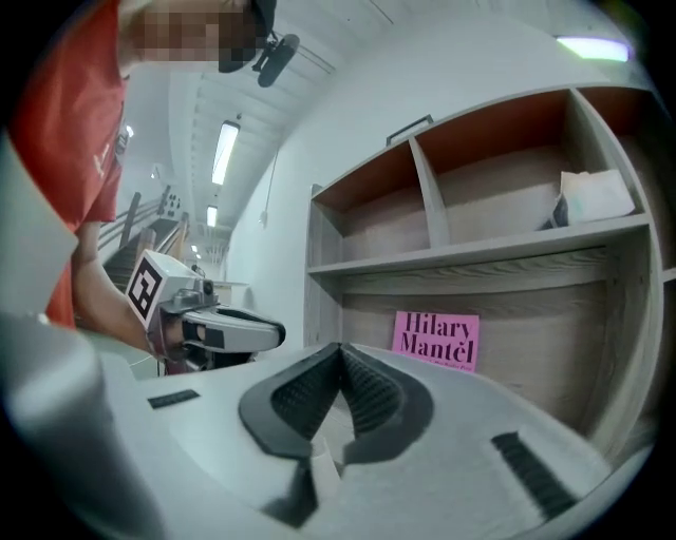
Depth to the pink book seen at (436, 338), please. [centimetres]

25.0

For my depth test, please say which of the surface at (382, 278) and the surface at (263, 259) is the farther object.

surface at (263, 259)

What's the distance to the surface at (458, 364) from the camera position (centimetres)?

20.7

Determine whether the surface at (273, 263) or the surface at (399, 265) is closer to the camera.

surface at (399, 265)

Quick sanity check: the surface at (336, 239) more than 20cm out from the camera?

Yes.

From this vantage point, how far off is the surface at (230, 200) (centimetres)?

322.1

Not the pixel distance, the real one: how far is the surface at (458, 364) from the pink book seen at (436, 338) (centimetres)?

6.1

